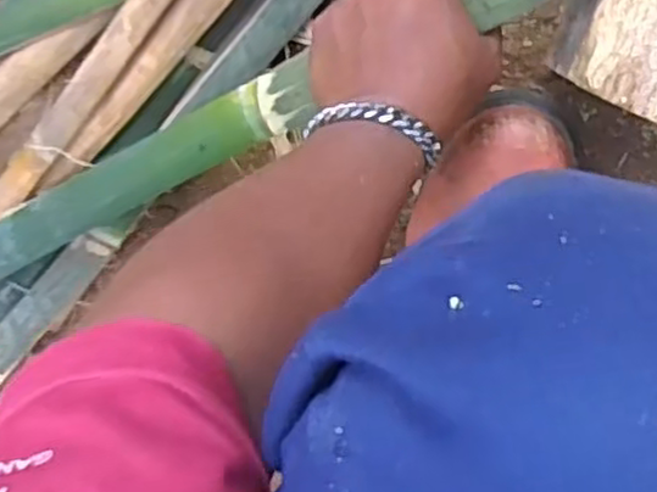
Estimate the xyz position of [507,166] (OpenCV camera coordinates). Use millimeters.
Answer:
(114, -50, 521)

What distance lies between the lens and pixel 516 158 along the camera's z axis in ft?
1.70

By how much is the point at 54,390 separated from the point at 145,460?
4.2 centimetres

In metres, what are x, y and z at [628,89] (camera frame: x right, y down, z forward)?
(0.161, -0.083, 0.425)

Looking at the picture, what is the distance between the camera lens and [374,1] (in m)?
0.44

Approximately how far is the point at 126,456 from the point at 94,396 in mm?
25

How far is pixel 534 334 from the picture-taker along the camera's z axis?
17.2cm

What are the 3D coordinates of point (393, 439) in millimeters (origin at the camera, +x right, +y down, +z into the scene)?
(15, 40, 186)

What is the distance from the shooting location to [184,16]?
575mm

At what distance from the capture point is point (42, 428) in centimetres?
24.5

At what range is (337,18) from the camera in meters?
0.45

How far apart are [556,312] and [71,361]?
15.3 centimetres

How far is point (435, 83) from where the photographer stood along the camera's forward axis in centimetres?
43.3

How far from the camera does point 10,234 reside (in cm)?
64.1

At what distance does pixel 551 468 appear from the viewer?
15.9 cm
